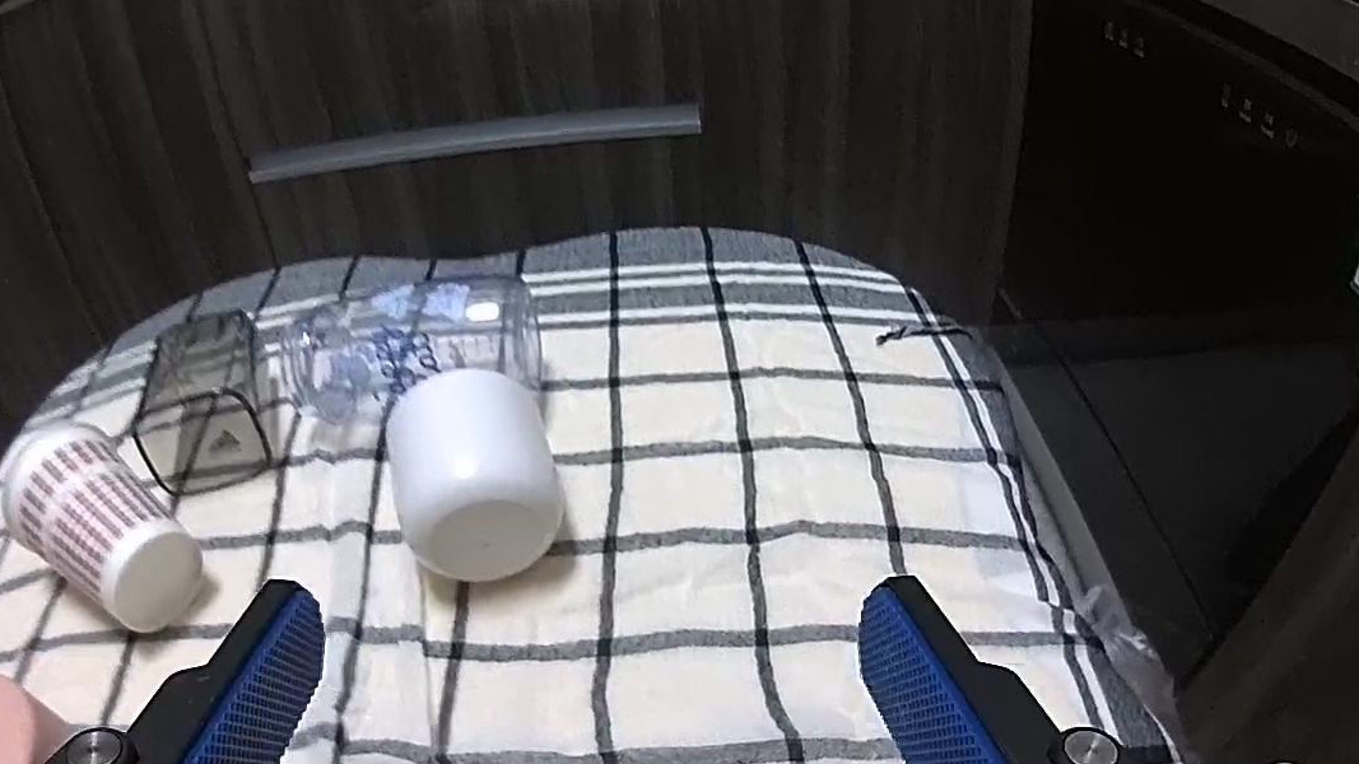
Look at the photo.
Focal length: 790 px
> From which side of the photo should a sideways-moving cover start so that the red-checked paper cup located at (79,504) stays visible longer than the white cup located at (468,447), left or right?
right
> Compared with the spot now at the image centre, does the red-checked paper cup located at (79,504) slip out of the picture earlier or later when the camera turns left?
later
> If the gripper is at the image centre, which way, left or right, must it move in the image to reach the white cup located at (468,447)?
left
